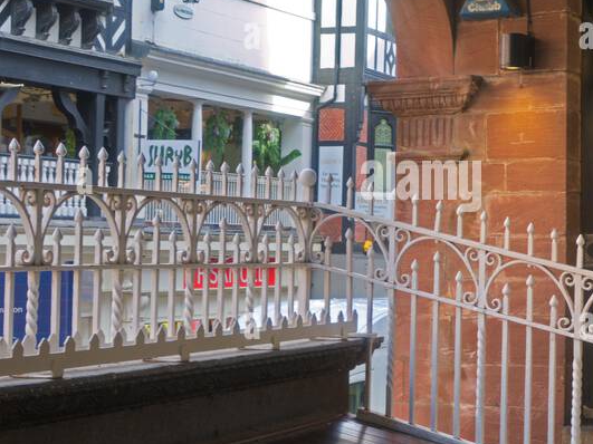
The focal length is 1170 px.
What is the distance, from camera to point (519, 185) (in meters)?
7.04

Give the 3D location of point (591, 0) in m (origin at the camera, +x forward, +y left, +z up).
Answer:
(7.23, -1.85, 1.39)

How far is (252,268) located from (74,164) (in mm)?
935

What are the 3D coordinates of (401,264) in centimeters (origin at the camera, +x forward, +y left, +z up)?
(854, -77, -31)

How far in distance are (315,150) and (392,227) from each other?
1949 centimetres

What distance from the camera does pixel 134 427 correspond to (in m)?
4.23

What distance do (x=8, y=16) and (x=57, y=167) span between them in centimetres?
1392

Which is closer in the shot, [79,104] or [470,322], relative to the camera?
[470,322]

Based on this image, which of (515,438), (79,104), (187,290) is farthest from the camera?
(79,104)

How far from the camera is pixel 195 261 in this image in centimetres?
470

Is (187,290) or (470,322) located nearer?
(187,290)

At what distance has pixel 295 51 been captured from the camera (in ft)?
76.7

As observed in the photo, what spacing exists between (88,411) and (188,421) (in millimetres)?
565

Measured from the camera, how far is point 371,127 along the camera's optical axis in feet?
79.9

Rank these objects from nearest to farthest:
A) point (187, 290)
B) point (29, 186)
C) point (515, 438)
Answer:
point (29, 186)
point (187, 290)
point (515, 438)

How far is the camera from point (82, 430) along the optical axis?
401 centimetres

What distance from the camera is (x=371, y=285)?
5339mm

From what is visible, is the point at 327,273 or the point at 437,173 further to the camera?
the point at 437,173

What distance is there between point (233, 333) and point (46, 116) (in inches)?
604

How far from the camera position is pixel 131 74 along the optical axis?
19.1 meters

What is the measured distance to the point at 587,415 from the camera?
654 centimetres

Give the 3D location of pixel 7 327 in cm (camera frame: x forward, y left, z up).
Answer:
(406, 96, -36)

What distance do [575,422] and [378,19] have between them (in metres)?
20.6
